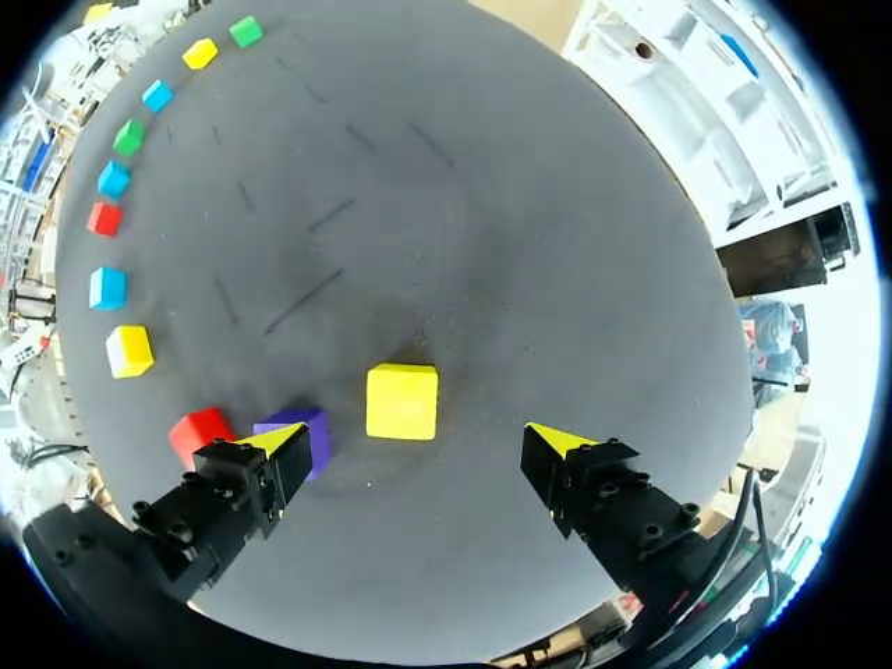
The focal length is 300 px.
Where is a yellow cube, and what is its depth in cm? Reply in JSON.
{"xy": [400, 390], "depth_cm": 12.4}
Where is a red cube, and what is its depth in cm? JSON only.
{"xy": [205, 425], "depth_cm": 13.1}
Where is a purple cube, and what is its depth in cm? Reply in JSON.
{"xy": [314, 417], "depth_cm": 13.6}
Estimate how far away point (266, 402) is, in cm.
15.3
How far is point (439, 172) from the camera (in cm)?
16.0
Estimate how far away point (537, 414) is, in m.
0.154
